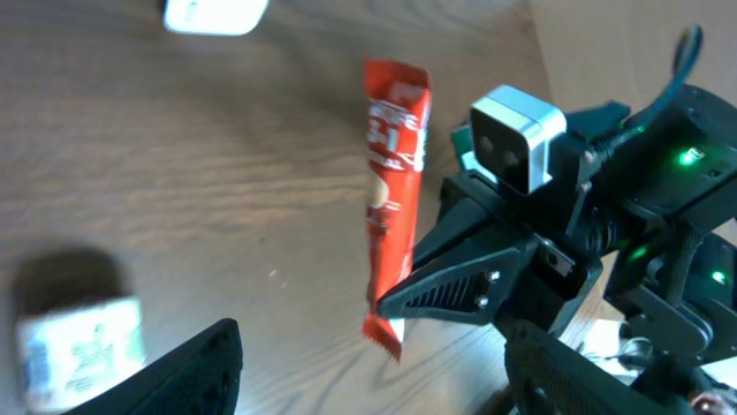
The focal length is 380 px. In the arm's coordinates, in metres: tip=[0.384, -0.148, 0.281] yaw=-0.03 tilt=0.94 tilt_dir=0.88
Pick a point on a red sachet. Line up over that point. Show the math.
Red sachet: at (395, 82)
Going straight down, the gripper lands at: (145, 306)
Offset right in the image ≈ 0.018 m
Offset up in the image ≈ 0.085 m
Image right, in the arm's axes = (cos(yaw), sin(yaw)) = (cos(-0.03), sin(-0.03)) = (1.000, -0.030)
Image up, in the arm's axes = (-sin(yaw), cos(yaw)) = (0.030, 1.000)
Move = offset right × image right + offset up × image up = 0.018 × (1.000, -0.030) + 0.085 × (0.030, 1.000) = (0.021, 0.084) m
New position = tip + move = (0.384, -0.148) + (0.021, 0.084) = (0.405, -0.064) m
Length of the move = √(0.021² + 0.084²) = 0.087 m
Lined up before moving (within 0.02 m)? 0.087 ≥ 0.02, so no
